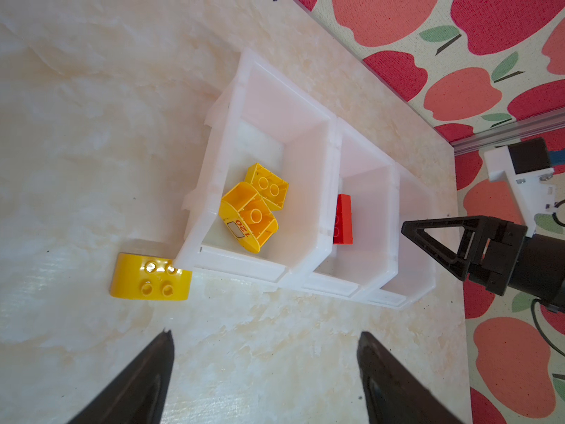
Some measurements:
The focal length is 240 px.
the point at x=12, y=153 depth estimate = 157 mm.
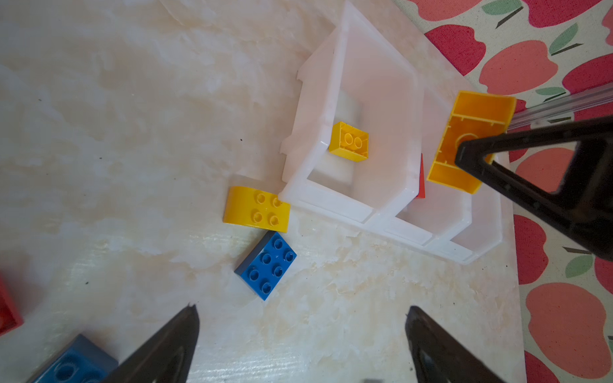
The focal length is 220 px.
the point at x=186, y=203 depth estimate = 186 mm.
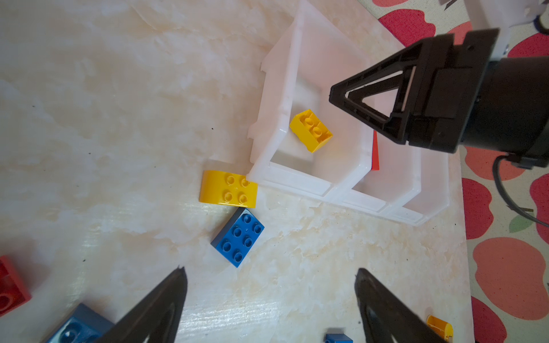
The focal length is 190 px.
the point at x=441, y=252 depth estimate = 472 mm.
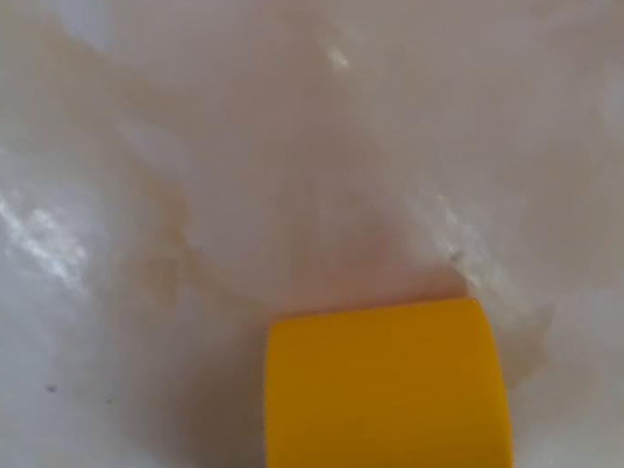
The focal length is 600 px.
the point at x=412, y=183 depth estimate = 84 mm.
